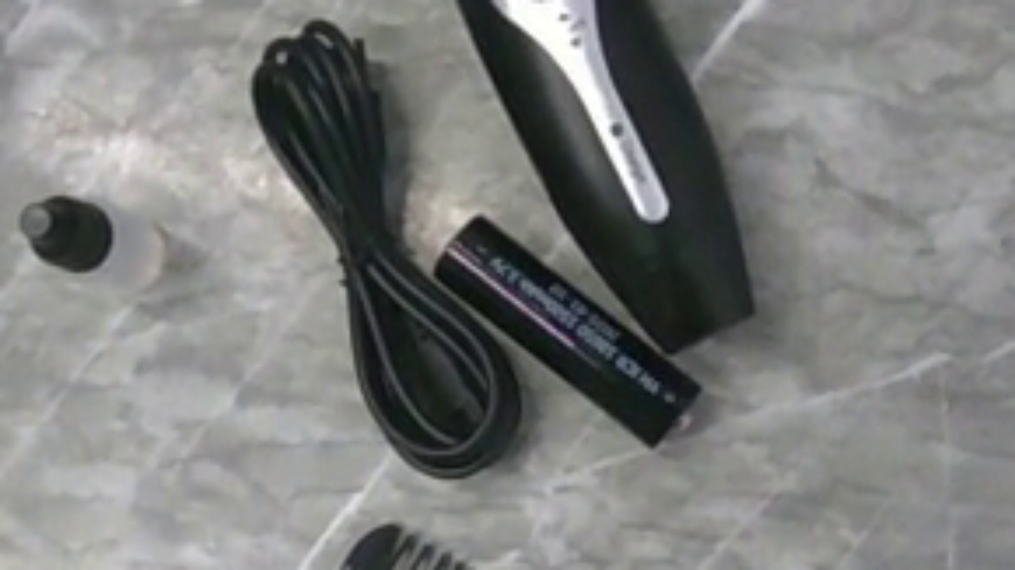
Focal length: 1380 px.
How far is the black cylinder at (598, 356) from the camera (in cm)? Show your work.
Actual size ≈ 6.6 cm
Opposite edges: (448, 239), (680, 420)
Apparent size = √((680 - 448)² + (420 - 239)²) = 294 px
Distance = focal length × actual size / apparent size = 1380 × 6.6 / 294 = 31.0 cm
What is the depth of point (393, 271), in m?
0.31
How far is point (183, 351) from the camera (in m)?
0.34
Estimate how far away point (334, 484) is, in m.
0.34
